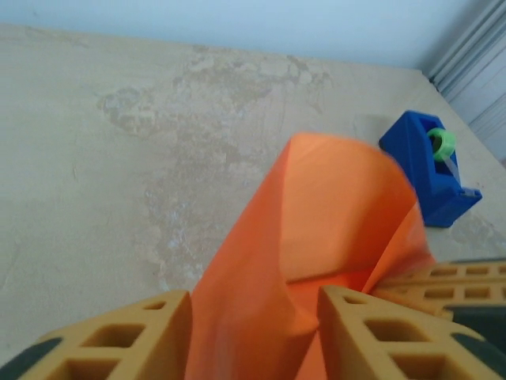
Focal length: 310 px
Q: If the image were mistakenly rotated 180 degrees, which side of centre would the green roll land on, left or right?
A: Left.
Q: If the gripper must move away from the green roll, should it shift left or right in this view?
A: Left.
